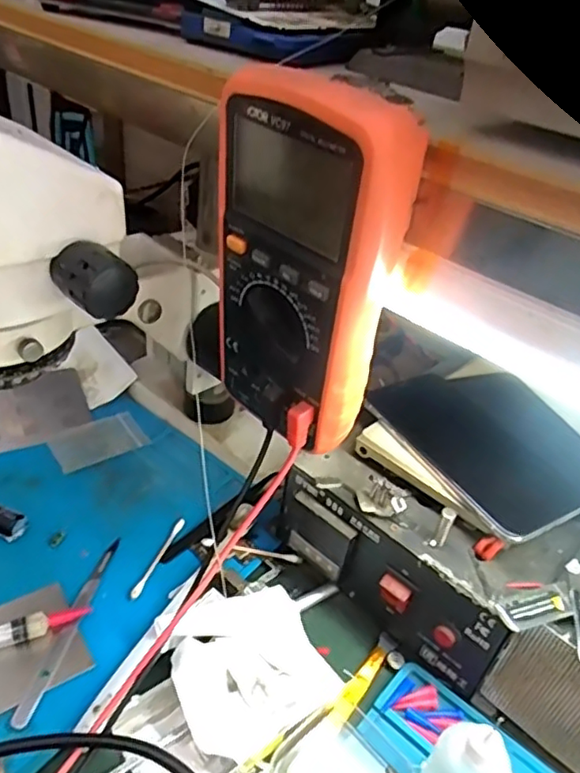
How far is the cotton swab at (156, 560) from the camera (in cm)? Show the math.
Opposite edges: (184, 519), (130, 599)
Actual span ~ 6.7 cm
Apparent span = sqrt((184 - 130)**2 + (599 - 519)**2) = 97 px
Focal length ~ 610 px
Distance = focal length * actual span / apparent span = 610 * 6.7 / 97 = 42.1 cm
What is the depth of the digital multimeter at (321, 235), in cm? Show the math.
Opposite edges: (348, 83), (263, 423)
Actual span ~ 17.0 cm
Apparent span = sqrt((348 - 263)**2 + (423 - 83)**2) = 350 px
Distance = focal length * actual span / apparent span = 610 * 17.0 / 350 = 29.6 cm
